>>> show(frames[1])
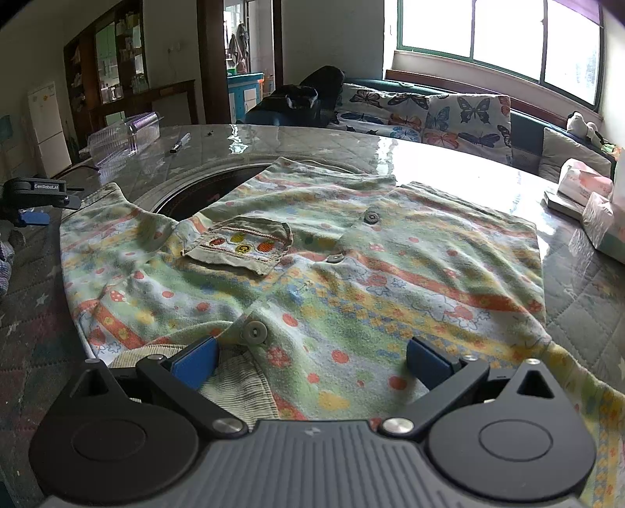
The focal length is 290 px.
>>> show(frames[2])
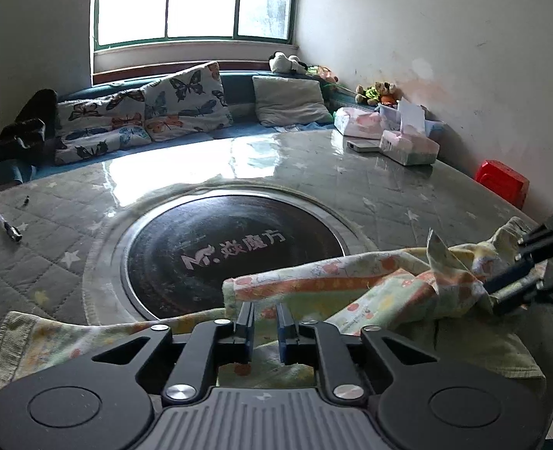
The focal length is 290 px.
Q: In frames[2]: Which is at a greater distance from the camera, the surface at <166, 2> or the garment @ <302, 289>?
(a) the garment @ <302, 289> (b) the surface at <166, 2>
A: (b)
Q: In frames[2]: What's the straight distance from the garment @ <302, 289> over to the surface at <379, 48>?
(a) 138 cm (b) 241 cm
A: (b)
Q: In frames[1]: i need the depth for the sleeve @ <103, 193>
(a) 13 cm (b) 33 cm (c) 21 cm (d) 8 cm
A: (b)
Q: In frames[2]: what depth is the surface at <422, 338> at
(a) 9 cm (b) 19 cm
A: (b)
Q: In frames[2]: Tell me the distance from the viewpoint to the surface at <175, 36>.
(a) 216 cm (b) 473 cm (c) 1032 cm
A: (a)
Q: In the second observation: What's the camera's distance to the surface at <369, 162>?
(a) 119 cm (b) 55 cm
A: (b)
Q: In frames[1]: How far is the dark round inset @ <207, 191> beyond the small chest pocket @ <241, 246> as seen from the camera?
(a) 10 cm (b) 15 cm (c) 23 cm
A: (a)
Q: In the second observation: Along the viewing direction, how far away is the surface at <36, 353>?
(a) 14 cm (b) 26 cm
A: (a)
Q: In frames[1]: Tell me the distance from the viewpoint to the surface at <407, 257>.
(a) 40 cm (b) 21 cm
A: (b)
